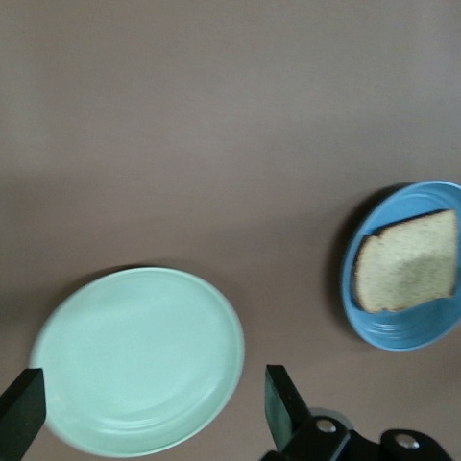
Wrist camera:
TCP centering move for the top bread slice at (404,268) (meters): 0.26 to the right, 0.00 up
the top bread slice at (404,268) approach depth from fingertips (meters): 0.25
